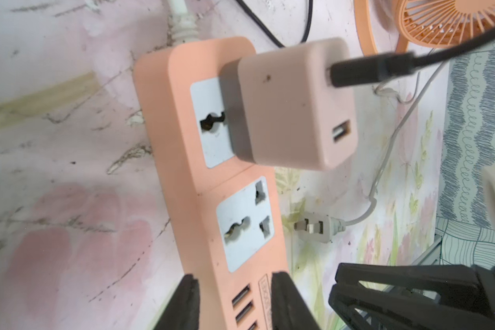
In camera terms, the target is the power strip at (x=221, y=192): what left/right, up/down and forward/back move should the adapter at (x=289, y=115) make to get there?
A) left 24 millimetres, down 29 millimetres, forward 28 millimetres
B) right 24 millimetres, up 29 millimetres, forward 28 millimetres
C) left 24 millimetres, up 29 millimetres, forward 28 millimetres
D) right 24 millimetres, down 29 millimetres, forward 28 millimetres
A)
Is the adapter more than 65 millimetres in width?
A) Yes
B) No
B)
